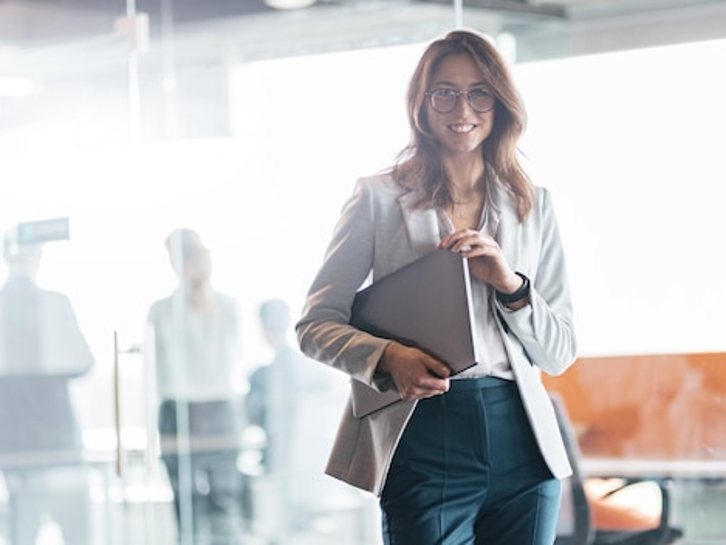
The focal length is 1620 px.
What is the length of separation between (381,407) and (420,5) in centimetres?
243

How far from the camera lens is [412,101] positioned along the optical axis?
2.59 metres

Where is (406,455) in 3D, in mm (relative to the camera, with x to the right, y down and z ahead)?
(66, 278, 2452)

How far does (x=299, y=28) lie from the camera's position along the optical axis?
4846mm

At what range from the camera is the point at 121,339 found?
199 inches

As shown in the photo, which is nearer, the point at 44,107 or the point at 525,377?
the point at 525,377

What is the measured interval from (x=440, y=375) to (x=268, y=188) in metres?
2.63

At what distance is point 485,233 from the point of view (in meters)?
2.53

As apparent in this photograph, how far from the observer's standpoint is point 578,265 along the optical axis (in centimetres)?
448

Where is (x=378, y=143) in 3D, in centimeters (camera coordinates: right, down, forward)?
(5, -38, 473)

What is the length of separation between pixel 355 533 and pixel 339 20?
5.05 feet

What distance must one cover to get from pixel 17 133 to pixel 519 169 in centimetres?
289

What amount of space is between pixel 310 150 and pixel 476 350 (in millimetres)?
2598

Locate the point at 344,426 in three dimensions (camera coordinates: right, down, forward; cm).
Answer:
(-3, 25, 258)

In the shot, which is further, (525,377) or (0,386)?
(0,386)

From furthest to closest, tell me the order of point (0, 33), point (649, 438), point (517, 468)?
point (0, 33) > point (649, 438) > point (517, 468)

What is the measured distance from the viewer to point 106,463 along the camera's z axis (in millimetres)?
5151

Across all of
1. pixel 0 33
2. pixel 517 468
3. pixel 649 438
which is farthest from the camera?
pixel 0 33

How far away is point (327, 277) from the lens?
2548mm

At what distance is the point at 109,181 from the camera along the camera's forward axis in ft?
16.6

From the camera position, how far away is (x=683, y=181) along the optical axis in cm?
426

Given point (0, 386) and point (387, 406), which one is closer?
point (387, 406)

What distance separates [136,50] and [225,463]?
4.32ft
